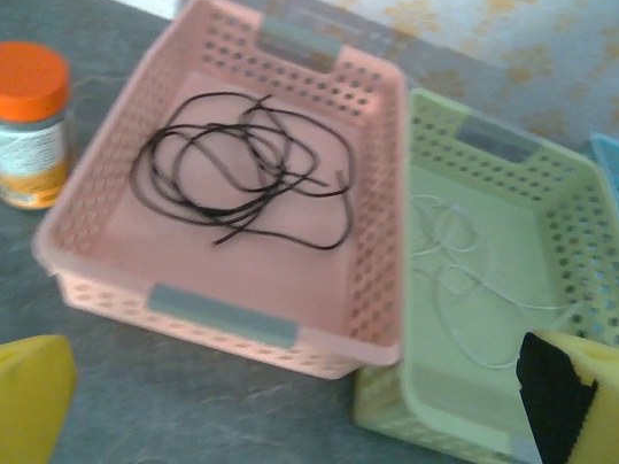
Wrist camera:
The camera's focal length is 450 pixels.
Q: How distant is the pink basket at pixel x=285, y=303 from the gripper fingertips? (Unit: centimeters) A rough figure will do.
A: 25 centimetres
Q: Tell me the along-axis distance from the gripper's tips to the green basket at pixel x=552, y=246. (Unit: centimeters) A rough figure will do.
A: 31 centimetres
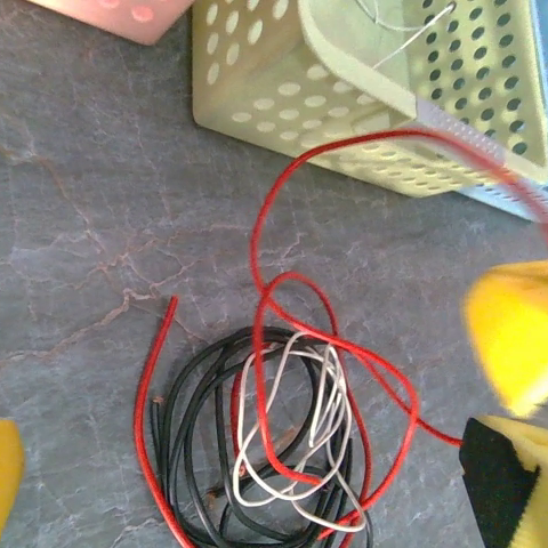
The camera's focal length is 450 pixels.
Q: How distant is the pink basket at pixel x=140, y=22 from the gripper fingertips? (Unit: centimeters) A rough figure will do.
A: 17 centimetres
